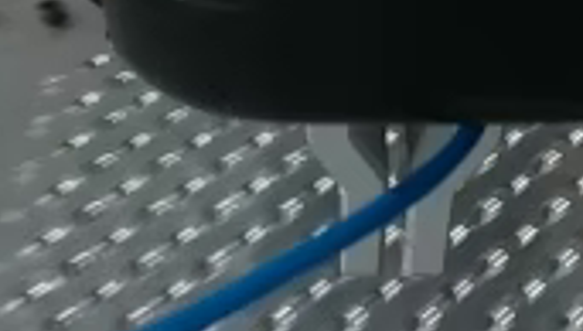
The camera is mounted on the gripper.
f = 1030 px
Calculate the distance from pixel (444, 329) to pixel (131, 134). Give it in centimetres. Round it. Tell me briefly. Estimated: 12 centimeters.
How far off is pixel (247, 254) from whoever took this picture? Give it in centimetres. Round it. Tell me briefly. 30 centimeters or so.
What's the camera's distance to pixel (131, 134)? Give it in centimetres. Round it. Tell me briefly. It's 34 centimeters away.
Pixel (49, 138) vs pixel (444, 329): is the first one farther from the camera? Yes
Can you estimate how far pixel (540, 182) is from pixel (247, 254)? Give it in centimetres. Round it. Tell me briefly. Roughly 9 centimeters.
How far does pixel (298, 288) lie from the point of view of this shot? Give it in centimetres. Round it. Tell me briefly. 29 centimeters or so.
